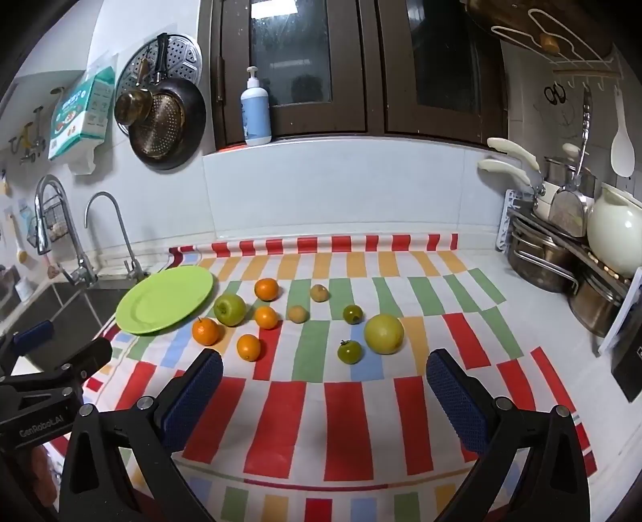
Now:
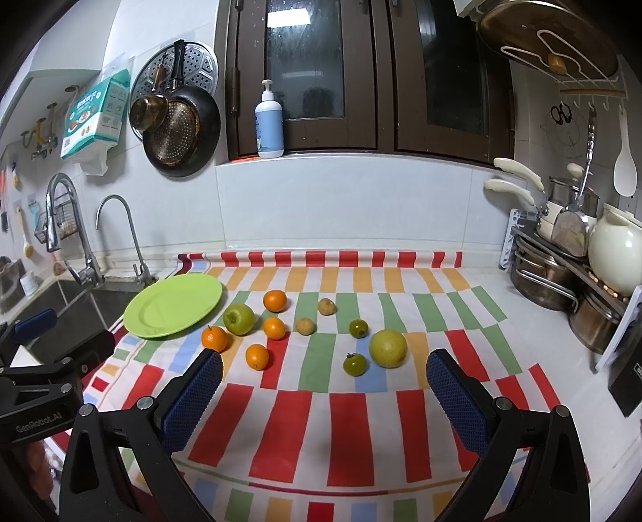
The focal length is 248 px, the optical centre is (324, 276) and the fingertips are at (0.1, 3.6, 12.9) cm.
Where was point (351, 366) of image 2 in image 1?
[345, 353]
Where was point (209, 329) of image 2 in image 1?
[199, 322]
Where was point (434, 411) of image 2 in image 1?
[434, 398]
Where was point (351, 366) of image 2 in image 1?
[345, 354]
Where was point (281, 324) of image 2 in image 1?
[272, 313]
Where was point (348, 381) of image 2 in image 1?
[343, 369]
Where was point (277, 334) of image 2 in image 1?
[269, 323]
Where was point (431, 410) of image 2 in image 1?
[430, 397]
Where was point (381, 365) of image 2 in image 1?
[377, 352]
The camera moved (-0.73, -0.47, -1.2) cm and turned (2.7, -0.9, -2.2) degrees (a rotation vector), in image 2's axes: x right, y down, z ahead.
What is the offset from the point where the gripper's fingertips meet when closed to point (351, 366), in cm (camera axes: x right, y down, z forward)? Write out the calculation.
Same point in image 1: (345, 353)
Lens distortion: small
Corrected for the turn = (345, 353) rotated by (-2.7, 0.9, 2.2) degrees = (346, 367)
Shift in x = 346 - 351 = -5 px, too small to triangulate
Depth ≈ 28.6 cm
Right of the camera ≈ 3.2 cm
Down from the camera ≈ 10.9 cm
From the fingertips = (right, down, depth) - fingertips = (3.2, 10.9, 28.6) - (0.1, 3.6, 12.9) = (3.1, 7.3, 15.7) cm
If I closed now, would that point be between the fingertips? no
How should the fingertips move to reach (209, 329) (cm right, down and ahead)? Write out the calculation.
Same point in image 1: (199, 322)
Lens distortion: too large to triangulate
Depth ≈ 32.0 cm
Right of the camera ≈ -16.4 cm
Down from the camera ≈ 7.6 cm
From the fingertips = (right, down, depth) - fingertips = (-16.4, 7.6, 32.0) - (0.1, 3.6, 12.9) = (-16.5, 4.0, 19.1) cm
If I closed now, would that point be between the fingertips? no
